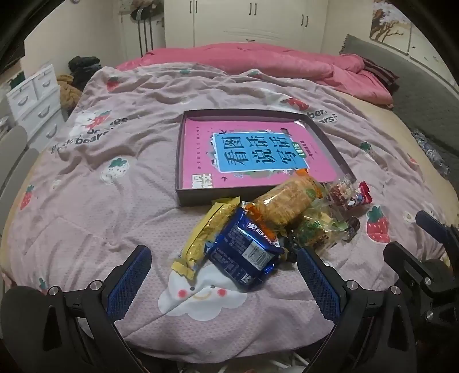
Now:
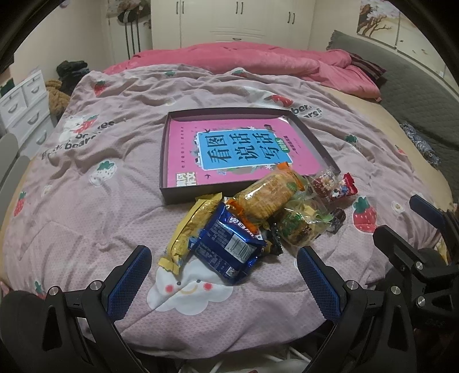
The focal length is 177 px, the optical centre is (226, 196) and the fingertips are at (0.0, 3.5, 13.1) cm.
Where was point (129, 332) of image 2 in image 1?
[136, 335]
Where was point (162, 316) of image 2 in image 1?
[172, 320]
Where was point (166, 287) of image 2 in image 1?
[179, 292]
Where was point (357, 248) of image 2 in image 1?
[370, 257]
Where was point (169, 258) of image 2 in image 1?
[183, 263]
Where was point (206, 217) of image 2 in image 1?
[223, 221]
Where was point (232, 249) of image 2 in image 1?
[250, 255]
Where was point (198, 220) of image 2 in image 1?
[215, 225]
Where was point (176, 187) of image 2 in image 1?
[192, 189]
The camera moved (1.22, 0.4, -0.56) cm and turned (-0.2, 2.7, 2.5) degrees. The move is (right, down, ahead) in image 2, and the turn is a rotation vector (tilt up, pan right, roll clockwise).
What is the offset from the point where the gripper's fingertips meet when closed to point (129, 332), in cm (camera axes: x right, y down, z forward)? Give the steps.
Same point in image 1: (136, 335)
Lens distortion: too large to triangulate
Estimated depth ≈ 13.7 cm
Right of the camera ≈ -11.3 cm
Down from the camera ≈ 15.8 cm
Offset = (right, down, depth) - fingertips = (-11.3, 15.8, 13.7) - (0.0, 3.5, 13.1) = (-11.3, 12.3, 0.6) cm
Would closing now pinch that exact spot? no
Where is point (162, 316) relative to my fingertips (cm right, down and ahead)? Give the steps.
Same point in image 1: (172, 320)
Lens distortion: too large to triangulate
Estimated depth ≈ 15.7 cm
Right of the camera ≈ -7.2 cm
Down from the camera ≈ 13.4 cm
Offset = (right, down, depth) - fingertips = (-7.2, 13.4, 15.7) - (0.0, 3.5, 13.1) = (-7.2, 9.9, 2.6) cm
Would closing now pinch that exact spot? no
